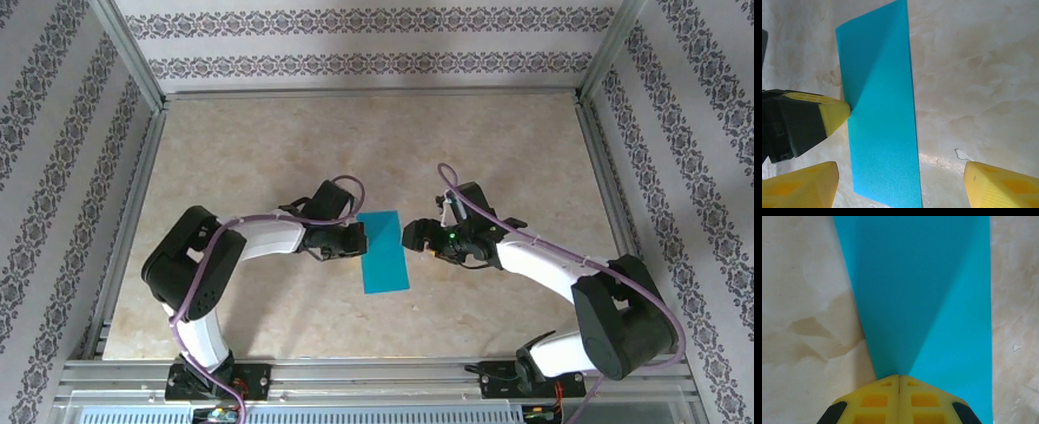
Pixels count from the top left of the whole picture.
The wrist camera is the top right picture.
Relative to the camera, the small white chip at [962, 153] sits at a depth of 0.127 m.
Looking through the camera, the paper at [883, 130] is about 0.172 m away.
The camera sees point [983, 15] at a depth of 0.108 m.
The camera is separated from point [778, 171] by 0.388 m.
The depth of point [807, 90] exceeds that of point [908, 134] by 0.104 m.
